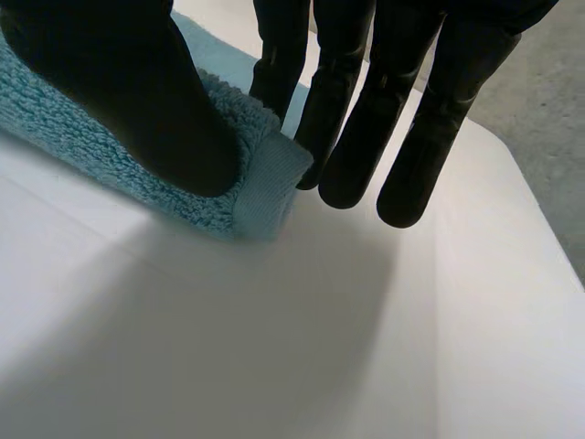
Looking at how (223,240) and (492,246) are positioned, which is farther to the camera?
(492,246)

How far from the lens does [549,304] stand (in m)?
0.218

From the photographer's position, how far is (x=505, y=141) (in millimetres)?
558

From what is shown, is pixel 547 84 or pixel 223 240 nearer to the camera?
pixel 223 240

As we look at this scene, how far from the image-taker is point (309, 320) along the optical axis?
0.137m

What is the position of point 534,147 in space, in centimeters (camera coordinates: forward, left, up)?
(54.9, -37.7, 10.6)

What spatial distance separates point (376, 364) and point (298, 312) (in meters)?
0.036

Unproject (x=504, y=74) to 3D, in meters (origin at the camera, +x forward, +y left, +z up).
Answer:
(0.517, -0.311, 0.206)

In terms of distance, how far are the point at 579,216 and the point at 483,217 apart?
0.431 meters

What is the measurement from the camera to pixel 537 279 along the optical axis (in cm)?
23.5

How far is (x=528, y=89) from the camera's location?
516 mm

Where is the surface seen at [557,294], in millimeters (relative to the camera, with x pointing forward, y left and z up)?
(229, -172, -50)

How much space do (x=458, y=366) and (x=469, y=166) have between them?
0.277 m

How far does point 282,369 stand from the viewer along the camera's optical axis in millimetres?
120

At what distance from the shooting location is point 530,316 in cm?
20.1

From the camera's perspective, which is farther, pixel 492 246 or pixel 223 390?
pixel 492 246

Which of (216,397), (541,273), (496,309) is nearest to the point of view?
(216,397)

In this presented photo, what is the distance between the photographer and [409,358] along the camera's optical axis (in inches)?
5.82

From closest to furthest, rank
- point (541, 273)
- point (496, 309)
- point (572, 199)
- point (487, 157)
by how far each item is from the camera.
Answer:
point (496, 309)
point (541, 273)
point (487, 157)
point (572, 199)

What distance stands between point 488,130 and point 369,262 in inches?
19.31

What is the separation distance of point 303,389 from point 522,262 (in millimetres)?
202

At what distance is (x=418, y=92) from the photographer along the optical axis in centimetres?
54.9

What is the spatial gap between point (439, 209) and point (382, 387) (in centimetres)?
16.7
